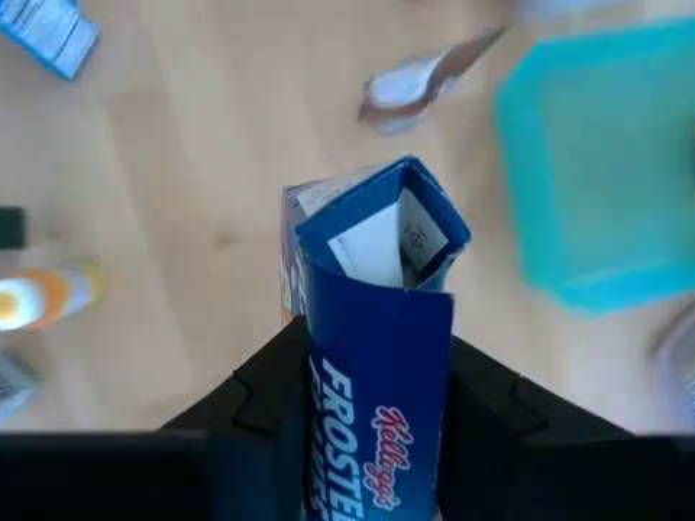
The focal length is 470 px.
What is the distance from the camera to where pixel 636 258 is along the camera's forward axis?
1.312 feet

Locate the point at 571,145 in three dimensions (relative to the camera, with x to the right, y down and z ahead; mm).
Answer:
(178, -92, 384)

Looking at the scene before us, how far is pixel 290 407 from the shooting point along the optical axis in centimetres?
6.8

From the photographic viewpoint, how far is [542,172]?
0.327 m

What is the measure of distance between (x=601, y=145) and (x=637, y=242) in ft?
0.281

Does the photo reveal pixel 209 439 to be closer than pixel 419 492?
Yes

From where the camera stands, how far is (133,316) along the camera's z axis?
1.116 feet

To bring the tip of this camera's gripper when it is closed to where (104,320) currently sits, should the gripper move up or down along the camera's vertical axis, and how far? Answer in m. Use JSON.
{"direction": "down", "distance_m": 0.027}

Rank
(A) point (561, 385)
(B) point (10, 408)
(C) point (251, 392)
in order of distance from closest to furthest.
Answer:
(C) point (251, 392) → (B) point (10, 408) → (A) point (561, 385)

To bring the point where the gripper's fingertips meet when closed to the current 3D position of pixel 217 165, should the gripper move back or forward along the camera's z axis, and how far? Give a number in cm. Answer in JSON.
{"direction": "forward", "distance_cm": 23.3}

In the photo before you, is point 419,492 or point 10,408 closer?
point 419,492

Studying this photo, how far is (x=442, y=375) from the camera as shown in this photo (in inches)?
3.00

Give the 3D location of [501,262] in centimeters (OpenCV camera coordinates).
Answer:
(12.2, 0.2, 38.2)

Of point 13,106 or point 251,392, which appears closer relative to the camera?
point 251,392

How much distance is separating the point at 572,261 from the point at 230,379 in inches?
14.84

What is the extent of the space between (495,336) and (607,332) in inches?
3.83

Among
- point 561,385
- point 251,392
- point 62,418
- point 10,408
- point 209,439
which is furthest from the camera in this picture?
point 561,385

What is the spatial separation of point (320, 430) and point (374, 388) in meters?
0.013

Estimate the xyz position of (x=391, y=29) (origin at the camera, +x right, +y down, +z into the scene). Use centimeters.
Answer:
(3.3, -17.5, 35.7)

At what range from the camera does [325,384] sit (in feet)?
0.257

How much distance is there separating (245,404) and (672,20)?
0.466 metres

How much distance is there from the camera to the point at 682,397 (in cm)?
39.7

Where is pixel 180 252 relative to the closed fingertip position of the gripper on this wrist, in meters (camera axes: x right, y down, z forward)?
(-0.129, -0.024, 0.233)

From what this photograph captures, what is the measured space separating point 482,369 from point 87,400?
350 mm

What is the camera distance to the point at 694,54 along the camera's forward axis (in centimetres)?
39.4

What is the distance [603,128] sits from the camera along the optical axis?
0.387m

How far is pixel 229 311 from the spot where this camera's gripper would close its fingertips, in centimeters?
26.0
